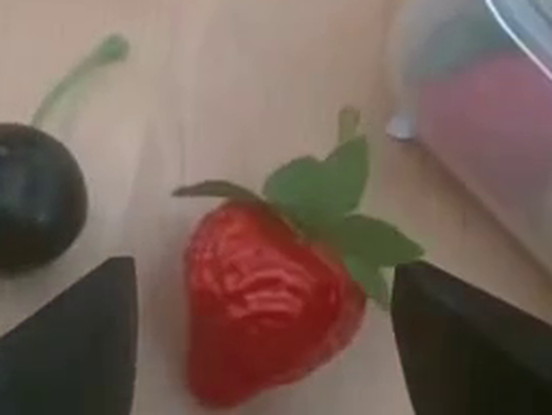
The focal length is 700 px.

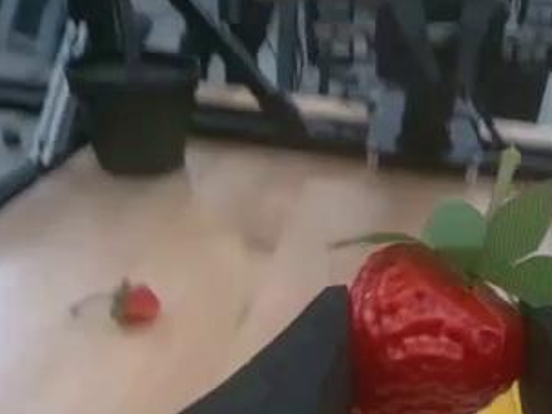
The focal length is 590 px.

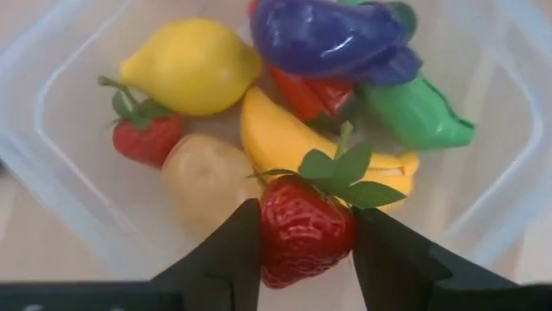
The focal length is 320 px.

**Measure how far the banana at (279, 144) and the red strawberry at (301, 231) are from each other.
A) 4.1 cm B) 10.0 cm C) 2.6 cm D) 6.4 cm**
D

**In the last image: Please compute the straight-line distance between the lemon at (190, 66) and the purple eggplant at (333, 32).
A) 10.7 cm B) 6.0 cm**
B

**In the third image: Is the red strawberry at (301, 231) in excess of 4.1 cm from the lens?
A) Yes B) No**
A

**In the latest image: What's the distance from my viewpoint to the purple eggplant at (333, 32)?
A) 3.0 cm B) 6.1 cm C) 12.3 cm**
C

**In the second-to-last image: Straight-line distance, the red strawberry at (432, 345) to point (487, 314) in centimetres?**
1.0 cm

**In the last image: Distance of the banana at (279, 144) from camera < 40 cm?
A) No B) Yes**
B

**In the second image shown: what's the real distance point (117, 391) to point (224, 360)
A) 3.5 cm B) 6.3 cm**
B

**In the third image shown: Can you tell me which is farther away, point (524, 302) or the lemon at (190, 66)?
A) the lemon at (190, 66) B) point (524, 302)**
A

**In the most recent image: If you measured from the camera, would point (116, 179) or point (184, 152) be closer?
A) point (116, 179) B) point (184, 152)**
B

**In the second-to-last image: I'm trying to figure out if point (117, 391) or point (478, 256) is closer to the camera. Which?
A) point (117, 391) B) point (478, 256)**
B

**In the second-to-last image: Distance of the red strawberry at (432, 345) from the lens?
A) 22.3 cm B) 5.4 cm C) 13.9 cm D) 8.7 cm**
D

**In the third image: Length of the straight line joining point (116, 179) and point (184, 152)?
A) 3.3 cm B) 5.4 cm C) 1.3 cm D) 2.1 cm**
B

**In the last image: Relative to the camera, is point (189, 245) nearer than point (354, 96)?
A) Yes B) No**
B

